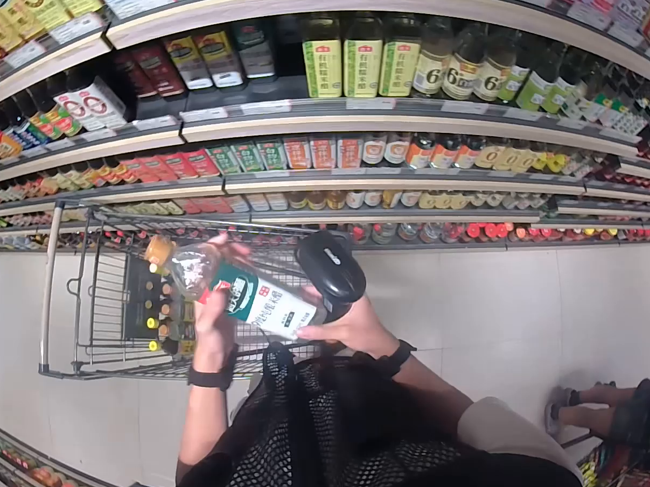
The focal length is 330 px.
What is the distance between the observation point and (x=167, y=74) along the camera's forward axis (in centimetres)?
54.8

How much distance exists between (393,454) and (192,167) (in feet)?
2.629

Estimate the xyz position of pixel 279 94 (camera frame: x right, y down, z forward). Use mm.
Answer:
(-84, -301, 618)

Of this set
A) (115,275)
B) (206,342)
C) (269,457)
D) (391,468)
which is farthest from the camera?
(115,275)

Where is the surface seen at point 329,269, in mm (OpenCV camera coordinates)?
(5, 32, 409)

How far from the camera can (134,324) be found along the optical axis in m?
0.864

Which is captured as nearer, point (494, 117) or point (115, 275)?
point (494, 117)

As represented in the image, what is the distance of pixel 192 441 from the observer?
367mm

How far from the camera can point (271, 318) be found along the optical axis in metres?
0.402

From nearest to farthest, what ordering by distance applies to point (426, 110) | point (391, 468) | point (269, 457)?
point (391, 468) < point (269, 457) < point (426, 110)

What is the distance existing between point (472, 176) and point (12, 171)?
144.2 cm

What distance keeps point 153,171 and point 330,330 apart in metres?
0.690

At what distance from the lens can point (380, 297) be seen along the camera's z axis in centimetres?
139.7

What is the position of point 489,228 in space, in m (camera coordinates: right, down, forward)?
(0.744, -0.066, 1.363)

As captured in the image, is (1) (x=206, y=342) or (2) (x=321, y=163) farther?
(2) (x=321, y=163)

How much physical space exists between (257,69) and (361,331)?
518 mm

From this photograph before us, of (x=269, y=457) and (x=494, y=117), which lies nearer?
(x=269, y=457)

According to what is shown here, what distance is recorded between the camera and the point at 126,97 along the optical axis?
0.570m

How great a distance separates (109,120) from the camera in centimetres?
57.0

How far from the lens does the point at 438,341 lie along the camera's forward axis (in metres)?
1.467

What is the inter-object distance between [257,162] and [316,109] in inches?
11.01

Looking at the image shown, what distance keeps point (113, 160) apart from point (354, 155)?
0.641 m

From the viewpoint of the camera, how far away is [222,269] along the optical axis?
14.05 inches
